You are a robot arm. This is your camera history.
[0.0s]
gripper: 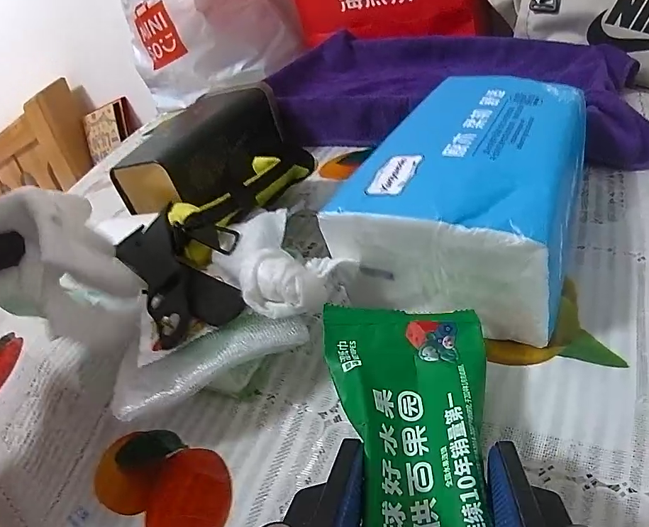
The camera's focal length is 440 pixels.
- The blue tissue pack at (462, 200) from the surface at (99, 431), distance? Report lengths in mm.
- approx. 201 millimeters
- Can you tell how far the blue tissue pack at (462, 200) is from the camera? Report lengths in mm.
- approx. 145 millimeters
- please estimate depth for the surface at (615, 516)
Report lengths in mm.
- approx. 95 millimeters
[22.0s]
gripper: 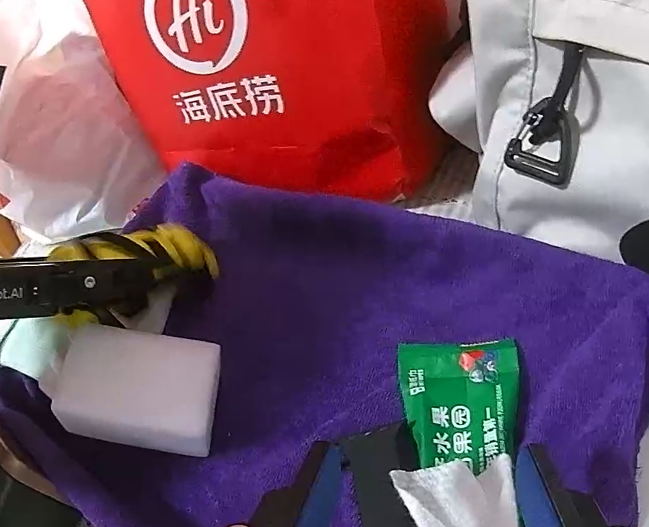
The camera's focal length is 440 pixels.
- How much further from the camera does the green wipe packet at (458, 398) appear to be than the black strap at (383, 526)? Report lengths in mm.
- approx. 31 millimeters
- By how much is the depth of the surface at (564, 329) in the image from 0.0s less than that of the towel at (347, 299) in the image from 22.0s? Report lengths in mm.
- 81 millimeters
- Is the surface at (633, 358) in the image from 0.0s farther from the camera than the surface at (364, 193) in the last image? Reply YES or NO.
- NO
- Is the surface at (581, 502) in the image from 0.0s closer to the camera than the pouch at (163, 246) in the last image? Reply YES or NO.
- YES
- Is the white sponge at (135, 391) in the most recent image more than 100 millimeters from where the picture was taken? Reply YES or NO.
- YES
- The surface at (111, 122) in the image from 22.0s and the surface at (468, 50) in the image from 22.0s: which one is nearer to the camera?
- the surface at (468, 50) in the image from 22.0s
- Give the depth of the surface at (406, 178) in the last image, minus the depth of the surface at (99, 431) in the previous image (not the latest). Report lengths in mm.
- 77 millimeters
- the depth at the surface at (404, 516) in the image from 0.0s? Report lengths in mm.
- approx. 93 millimeters
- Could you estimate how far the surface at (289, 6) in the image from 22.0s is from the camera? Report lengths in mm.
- approx. 207 millimeters
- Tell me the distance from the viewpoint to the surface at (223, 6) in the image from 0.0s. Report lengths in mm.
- approx. 488 millimeters
